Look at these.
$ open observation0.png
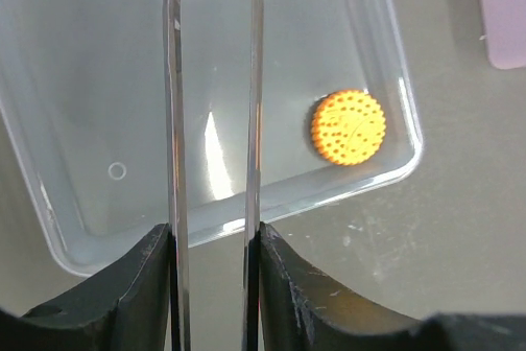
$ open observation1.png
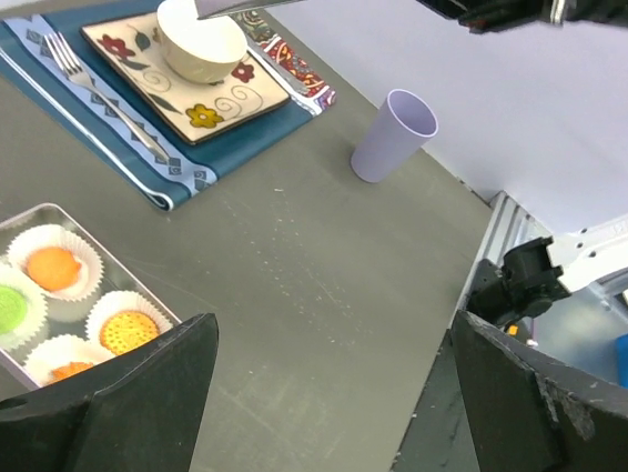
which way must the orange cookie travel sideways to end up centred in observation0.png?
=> Left
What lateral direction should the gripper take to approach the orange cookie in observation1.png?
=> Left
